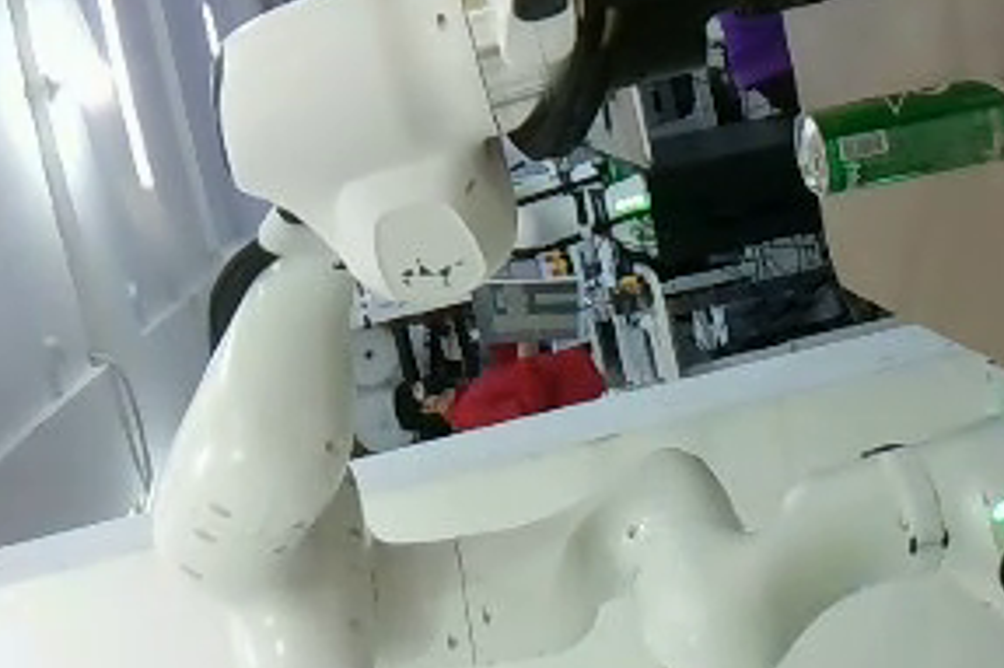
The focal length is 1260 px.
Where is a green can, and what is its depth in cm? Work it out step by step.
Location: (911, 134)
Opposite edges: (902, 95), (918, 178)
Apparent size = sqrt((918 - 902)^2 + (178 - 95)^2) = 85 px
Actual size ≈ 5.0 cm
Distance from the camera = focal length * actual size / apparent size = 1260 * 5.0 / 85 = 74.1 cm
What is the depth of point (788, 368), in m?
2.23
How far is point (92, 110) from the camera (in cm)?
444.0
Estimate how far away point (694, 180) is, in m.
3.55
